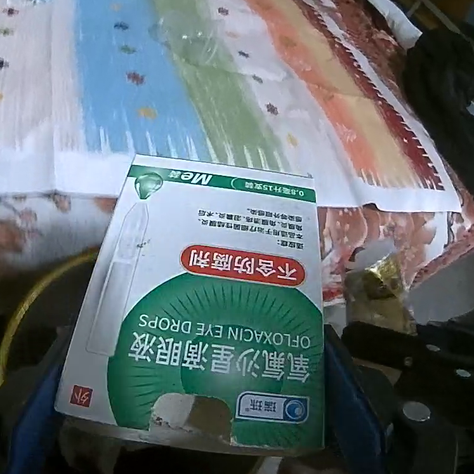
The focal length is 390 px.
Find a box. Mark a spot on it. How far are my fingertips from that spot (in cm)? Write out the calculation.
Where the fingertips would meet: at (195, 338), depth ≈ 13.1 cm
Box: at (198, 342), depth ≈ 10.1 cm
Forward = object depth − fingertip depth = 10.1 − 13.1 = -3.0 cm
Right of the fingertips ≈ 0.1 cm
Down from the fingertips ≈ -0.7 cm
Distance = √(forward² + right² + down²) = √((-3.0)² + 0.1² + (-0.7)²) = 3.1 cm
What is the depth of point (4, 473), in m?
0.061
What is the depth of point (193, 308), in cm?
10.7
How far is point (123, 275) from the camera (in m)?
0.112
